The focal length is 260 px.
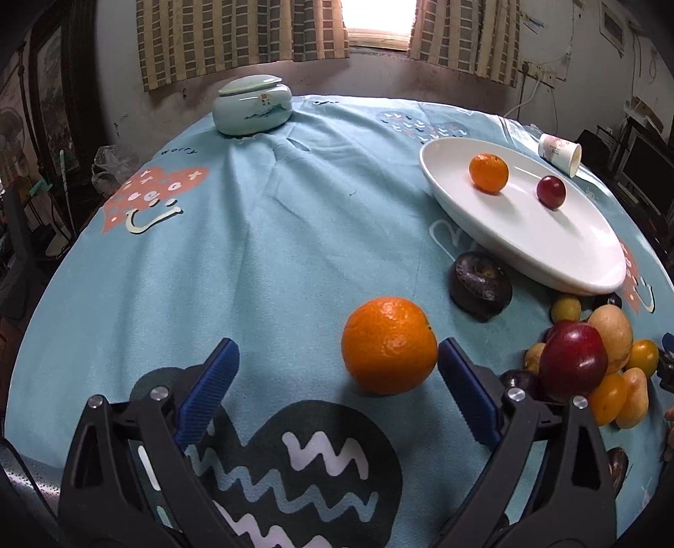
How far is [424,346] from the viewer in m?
0.096

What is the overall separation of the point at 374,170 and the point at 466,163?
0.394ft

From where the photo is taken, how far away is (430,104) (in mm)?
482

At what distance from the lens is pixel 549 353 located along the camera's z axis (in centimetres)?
8.5

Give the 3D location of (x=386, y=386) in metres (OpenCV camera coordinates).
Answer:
(0.021, 0.049, 0.097)

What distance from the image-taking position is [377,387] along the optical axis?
99 mm

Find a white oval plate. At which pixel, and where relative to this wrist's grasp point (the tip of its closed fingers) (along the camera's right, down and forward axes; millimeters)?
[548,249], offset (195, -51, 49)

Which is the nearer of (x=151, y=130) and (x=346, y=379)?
(x=346, y=379)

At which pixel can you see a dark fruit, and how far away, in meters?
(480, 285), 0.136 meters

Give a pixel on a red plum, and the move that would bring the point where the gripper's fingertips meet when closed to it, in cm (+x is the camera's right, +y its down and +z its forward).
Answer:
(551, 192), offset (25.1, -12.2, 8.5)

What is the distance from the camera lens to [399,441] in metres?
0.100

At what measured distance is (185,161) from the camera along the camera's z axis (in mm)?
293

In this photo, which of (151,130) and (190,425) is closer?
(190,425)

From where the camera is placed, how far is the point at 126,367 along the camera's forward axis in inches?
4.36

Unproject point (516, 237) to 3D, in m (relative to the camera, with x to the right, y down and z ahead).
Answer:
(0.157, -0.025, 0.186)

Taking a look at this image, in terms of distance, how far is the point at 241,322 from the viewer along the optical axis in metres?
0.141

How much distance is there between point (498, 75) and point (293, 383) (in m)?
1.108

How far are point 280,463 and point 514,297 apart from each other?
0.179 metres

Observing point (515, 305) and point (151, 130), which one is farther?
point (151, 130)

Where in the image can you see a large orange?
(389, 346)

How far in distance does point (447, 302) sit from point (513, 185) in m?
0.218

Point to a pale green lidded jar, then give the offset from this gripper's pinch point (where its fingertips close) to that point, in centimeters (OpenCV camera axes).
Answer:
(252, 110), offset (-12.5, -26.7, 18.9)
